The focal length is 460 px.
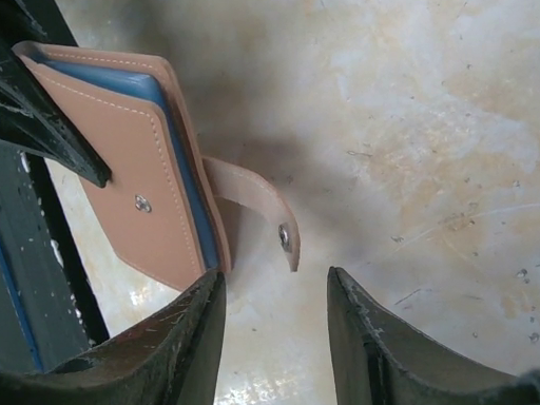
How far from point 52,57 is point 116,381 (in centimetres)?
14.5

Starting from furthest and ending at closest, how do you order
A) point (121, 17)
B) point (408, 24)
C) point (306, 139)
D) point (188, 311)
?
point (121, 17) > point (306, 139) > point (408, 24) > point (188, 311)

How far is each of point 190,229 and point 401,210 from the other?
0.079m

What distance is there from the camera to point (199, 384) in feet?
0.312

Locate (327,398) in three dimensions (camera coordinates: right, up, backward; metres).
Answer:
(0.024, -0.083, -0.189)

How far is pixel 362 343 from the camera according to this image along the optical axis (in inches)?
3.36

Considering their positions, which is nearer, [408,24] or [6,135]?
[408,24]

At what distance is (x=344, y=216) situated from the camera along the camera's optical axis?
6.96 inches

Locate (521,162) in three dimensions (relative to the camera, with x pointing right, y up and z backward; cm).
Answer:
(7.9, 1.2, -14.0)

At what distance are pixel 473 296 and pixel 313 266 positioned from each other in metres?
0.062

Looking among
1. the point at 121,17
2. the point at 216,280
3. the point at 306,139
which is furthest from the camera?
the point at 121,17

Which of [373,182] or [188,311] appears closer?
[188,311]

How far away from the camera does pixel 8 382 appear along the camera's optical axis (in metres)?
0.036

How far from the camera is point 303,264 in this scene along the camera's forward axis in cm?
18.9

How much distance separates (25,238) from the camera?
0.309 meters

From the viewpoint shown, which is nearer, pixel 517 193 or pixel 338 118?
pixel 517 193

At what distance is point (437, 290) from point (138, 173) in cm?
11.6

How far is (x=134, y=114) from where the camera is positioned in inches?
5.68

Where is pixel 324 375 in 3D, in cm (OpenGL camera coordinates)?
(2.3, -7.3, -18.9)

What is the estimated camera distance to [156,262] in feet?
0.678

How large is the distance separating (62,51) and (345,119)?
0.346 feet

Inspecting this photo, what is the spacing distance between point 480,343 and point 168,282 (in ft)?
0.439

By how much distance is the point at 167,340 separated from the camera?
87 mm
